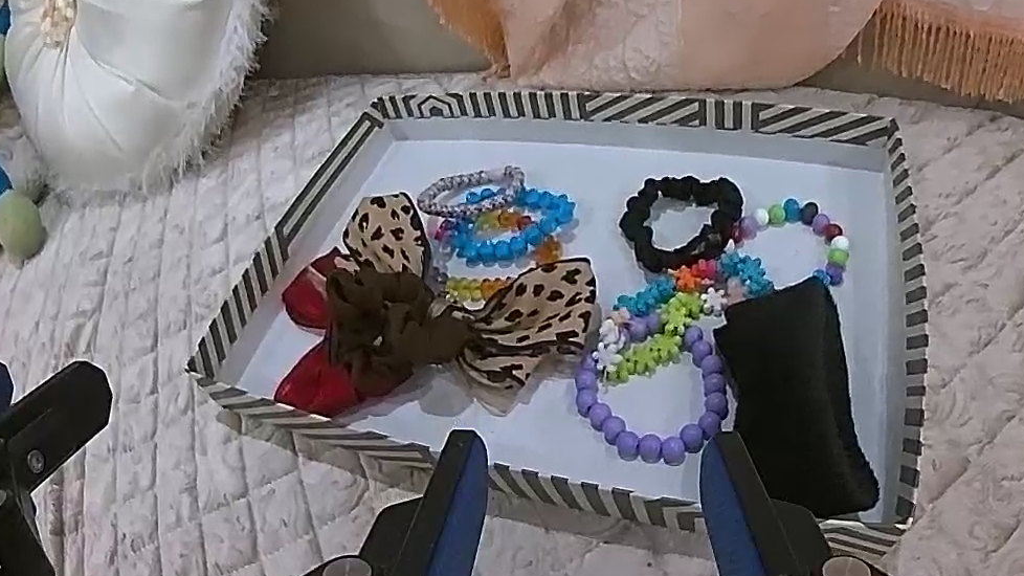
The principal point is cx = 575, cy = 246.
camera frame is x right, y down, z forward. where is the black scrunchie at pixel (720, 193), in metres?
(0.070, -0.047, 0.320)
